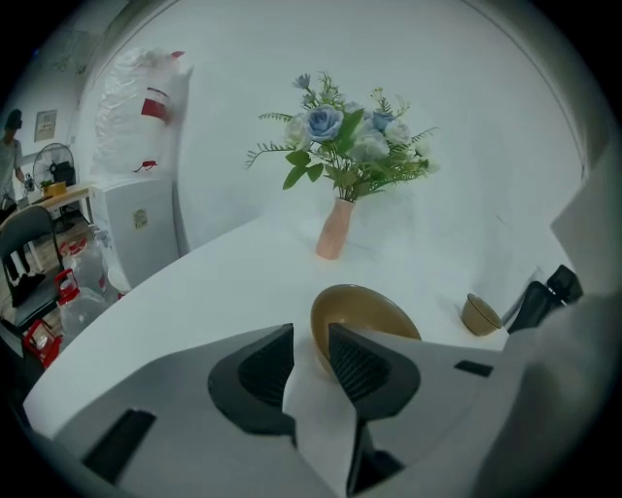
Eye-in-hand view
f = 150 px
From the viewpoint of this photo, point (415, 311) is 23 centimeters away.
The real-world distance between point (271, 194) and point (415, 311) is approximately 47 centimeters.
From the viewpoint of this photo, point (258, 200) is 44 centimeters away.
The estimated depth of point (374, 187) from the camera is 27 centimeters.
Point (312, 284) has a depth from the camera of 23 centimeters.
